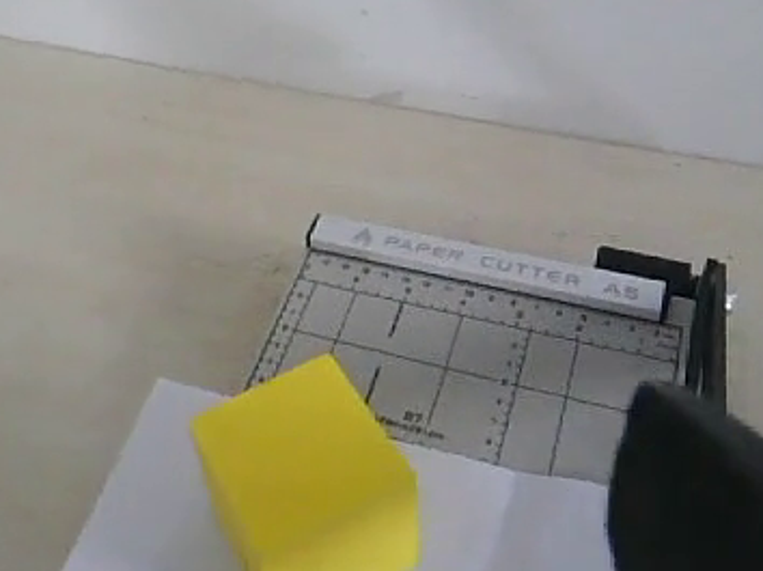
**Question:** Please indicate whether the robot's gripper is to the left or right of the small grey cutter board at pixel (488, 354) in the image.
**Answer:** left

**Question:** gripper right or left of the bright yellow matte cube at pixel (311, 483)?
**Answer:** left

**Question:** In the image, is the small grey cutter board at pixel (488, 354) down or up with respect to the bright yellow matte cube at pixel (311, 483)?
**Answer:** up

